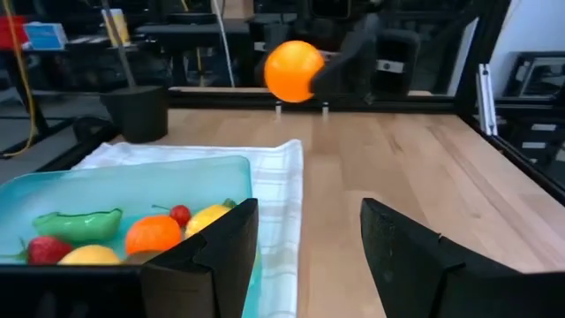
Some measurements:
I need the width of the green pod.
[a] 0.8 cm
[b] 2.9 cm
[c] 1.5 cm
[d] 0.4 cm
[b]
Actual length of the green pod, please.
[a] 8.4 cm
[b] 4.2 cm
[a]
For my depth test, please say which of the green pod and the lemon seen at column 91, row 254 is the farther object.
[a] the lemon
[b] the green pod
[b]
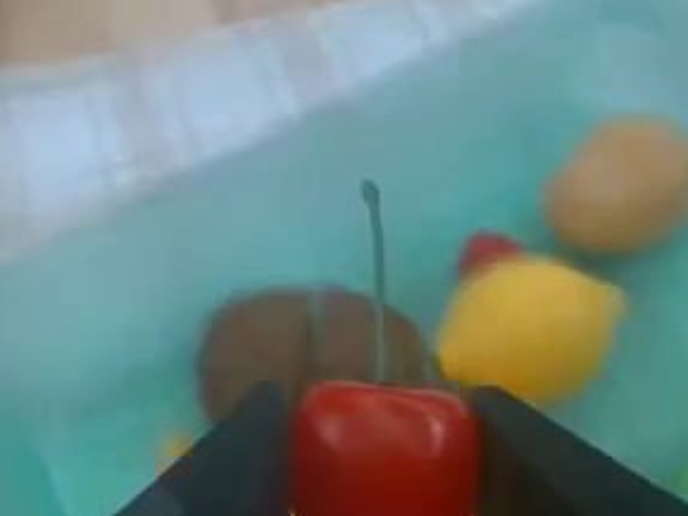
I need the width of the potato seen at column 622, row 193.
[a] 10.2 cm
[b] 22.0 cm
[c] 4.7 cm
[c]
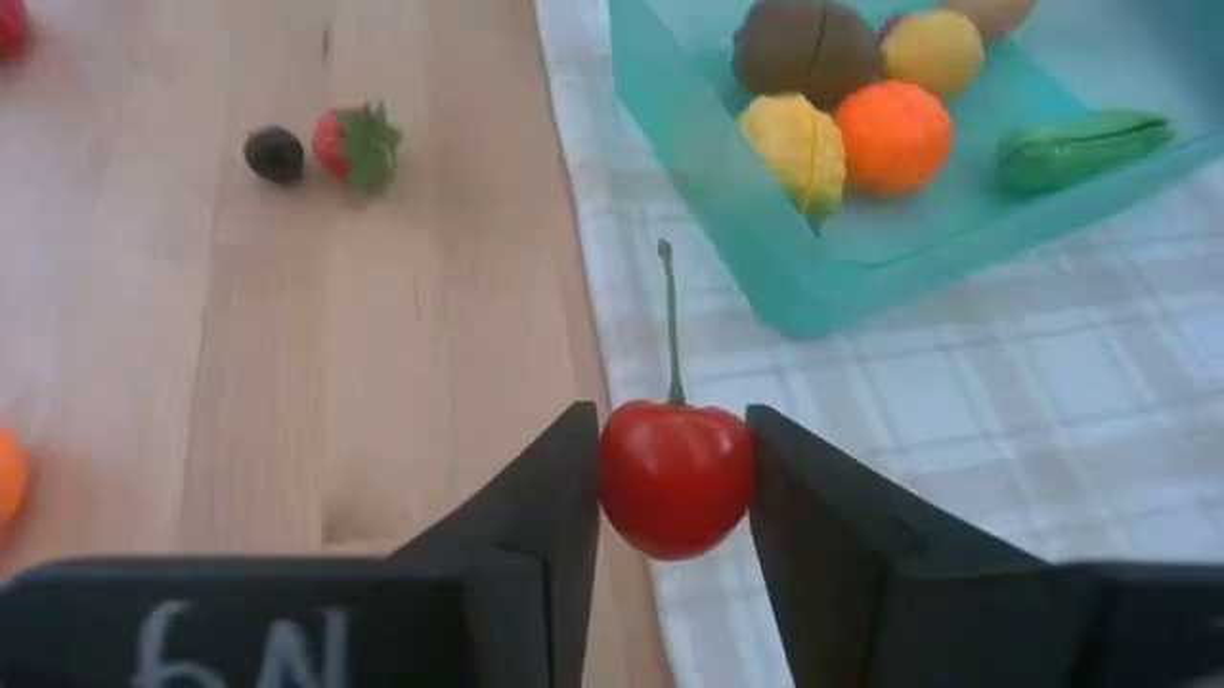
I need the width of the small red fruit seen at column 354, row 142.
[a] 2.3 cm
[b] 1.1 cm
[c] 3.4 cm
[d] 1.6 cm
[c]
